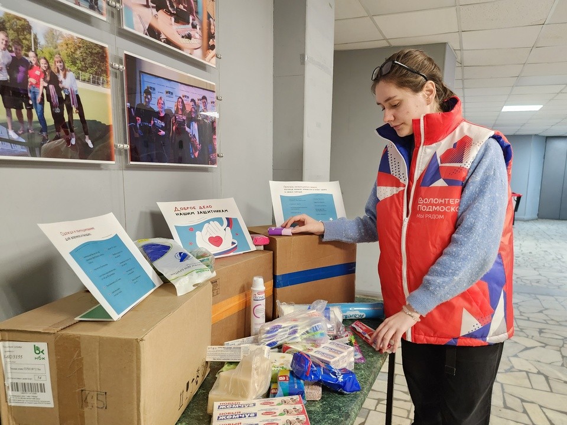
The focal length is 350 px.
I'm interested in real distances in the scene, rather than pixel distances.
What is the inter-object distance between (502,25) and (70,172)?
344 cm

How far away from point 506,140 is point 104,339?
3.67ft

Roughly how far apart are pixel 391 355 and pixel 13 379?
101cm

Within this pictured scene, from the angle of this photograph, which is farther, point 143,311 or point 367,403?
point 367,403

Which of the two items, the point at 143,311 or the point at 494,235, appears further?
the point at 494,235

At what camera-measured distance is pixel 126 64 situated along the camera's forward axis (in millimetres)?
1035

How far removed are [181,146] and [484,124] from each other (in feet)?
30.6

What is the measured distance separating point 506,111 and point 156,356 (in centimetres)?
794

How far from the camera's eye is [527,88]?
5.06 metres

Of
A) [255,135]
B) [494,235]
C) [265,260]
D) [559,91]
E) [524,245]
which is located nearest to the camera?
[494,235]

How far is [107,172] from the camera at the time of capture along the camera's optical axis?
3.35 feet

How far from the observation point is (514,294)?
3875 mm

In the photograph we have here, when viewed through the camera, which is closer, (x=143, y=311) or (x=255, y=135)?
(x=143, y=311)

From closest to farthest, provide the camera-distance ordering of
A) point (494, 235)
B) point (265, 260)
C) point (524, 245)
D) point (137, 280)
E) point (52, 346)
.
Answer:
point (52, 346) → point (137, 280) → point (494, 235) → point (265, 260) → point (524, 245)

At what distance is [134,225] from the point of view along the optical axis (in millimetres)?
1123

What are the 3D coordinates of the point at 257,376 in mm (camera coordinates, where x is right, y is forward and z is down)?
(-56, 752, 350)

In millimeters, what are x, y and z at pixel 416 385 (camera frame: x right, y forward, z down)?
(446, 1179, 580)

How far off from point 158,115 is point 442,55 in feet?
10.5

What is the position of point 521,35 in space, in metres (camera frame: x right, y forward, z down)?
(2.12, 3.14, -1.58)

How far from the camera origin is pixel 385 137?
3.81 ft

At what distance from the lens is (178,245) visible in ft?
3.10

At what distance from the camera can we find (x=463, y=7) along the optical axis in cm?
266

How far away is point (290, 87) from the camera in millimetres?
1890
